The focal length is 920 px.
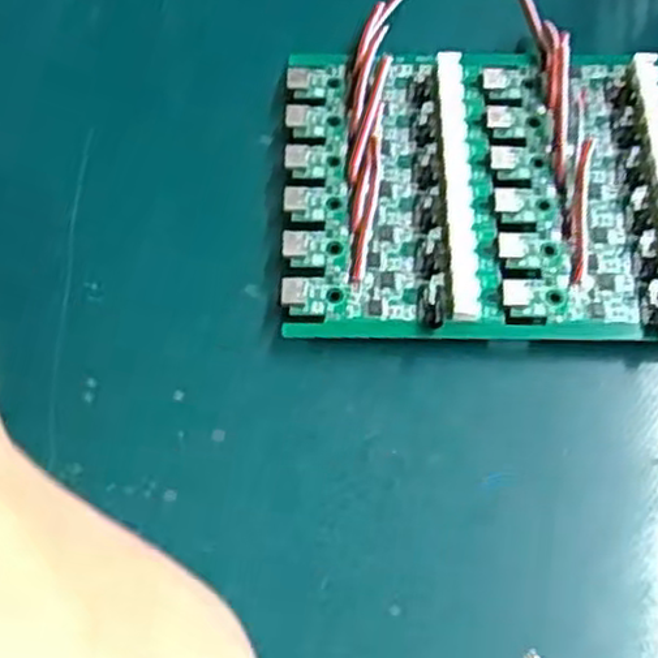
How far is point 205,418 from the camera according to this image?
0.26 meters

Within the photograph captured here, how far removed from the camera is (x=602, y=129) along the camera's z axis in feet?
0.96

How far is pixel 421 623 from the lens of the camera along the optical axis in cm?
23.2

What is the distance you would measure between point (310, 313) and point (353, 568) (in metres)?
0.07

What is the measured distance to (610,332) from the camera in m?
0.26

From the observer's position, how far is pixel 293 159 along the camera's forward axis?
286 mm

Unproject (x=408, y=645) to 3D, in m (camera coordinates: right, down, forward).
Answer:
(0.020, 0.080, 0.229)

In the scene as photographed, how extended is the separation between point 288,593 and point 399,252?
10.3cm

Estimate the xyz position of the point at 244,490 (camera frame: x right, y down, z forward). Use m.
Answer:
(-0.023, 0.044, 0.247)

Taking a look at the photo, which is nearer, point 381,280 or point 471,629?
point 471,629

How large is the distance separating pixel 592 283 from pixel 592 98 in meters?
0.07

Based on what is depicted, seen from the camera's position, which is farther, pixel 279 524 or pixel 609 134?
pixel 609 134

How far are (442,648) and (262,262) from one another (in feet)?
0.40

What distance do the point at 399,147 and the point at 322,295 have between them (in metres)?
0.06

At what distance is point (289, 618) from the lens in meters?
0.23

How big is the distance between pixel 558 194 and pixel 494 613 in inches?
4.95

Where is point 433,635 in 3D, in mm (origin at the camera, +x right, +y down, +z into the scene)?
(26, 77, 230)

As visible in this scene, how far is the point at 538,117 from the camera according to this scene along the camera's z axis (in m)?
0.29

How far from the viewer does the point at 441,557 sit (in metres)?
0.24

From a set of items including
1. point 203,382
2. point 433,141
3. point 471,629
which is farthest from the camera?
point 433,141

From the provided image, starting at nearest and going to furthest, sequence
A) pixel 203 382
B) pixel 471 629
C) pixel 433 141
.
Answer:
1. pixel 471 629
2. pixel 203 382
3. pixel 433 141

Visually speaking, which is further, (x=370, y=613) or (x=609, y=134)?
(x=609, y=134)

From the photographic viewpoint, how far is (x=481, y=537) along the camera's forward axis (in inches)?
9.54
